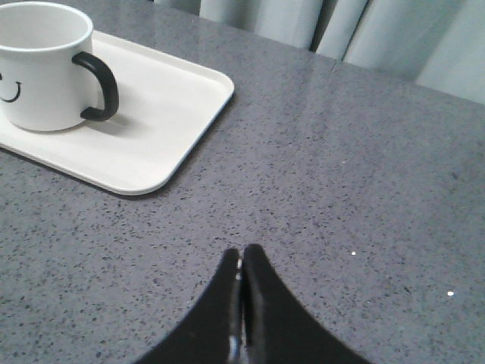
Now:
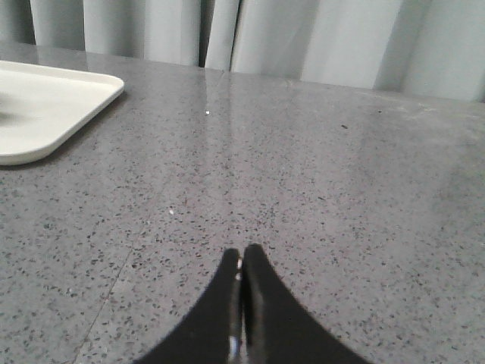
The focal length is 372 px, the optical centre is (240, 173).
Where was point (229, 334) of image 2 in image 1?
on the gripper
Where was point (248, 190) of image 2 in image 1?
[334, 264]
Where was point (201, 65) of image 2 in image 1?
[314, 48]
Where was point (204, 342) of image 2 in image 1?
on the gripper
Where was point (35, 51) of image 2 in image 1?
[153, 15]
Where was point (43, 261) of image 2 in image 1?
[153, 323]
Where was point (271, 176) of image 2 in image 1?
[360, 246]
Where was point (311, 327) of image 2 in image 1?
on the gripper
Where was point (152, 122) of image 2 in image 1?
[254, 144]
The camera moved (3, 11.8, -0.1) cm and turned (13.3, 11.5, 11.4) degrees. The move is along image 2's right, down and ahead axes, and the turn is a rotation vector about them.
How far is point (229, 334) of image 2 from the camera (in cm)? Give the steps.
Match in image 1: it moves with the camera, so can't triangulate
Depth ≈ 6.9 cm
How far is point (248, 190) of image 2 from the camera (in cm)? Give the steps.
Match in image 1: (334, 264)
Lens distortion: small
Without the rotation = (334, 264) rotated by (-13.3, -11.5, -11.4) degrees = (288, 343)
Parallax in y = 343 - 190 = 153 px
Pixels from centre = 343 - 173 = 170 px
Depth = (focal length * move down - pixels from centre * move ahead) / parallax = (372 * 11.8 - 170 * (-0.1)) / 153 = (4389.6 - (-17)) / 153 = 4406.6 / 153 = 28.8 cm
